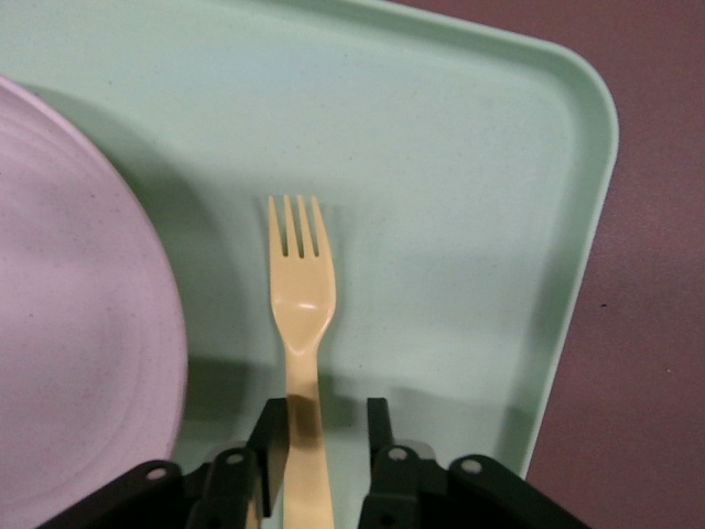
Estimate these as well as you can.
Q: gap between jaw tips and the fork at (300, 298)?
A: Roughly 4.9 cm.
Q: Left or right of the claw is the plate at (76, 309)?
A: Left.
